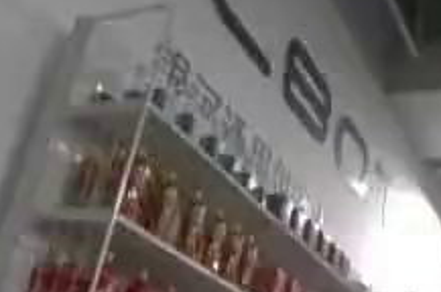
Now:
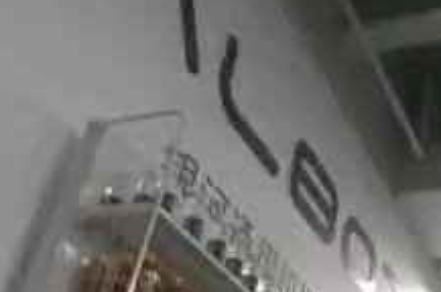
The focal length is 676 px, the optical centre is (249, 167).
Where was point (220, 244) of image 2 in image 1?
[212, 141]
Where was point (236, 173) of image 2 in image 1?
[228, 71]
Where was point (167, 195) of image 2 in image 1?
[158, 90]
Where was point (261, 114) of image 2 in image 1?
[252, 12]
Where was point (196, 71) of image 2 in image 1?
out of view
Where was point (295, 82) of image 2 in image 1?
out of view
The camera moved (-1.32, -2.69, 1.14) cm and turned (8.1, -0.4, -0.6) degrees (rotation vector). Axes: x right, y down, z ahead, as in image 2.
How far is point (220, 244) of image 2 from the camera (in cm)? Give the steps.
Match in image 1: (212, 141)
Lens distortion: small
Without the rotation = (212, 141) rotated by (-8.1, 0.4, 0.6) degrees = (216, 236)
Shift in y = 236 - 244 = -8 px, too small to triangulate
Estimated depth ~ 207.5 cm
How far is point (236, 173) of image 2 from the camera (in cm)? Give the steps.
Match in image 1: (228, 71)
Lens distortion: small
Without the rotation = (228, 71) rotated by (-8.1, 0.4, 0.6) degrees = (233, 167)
Shift in y = 167 - 173 = -6 px, too small to triangulate
Estimated depth ~ 296.5 cm
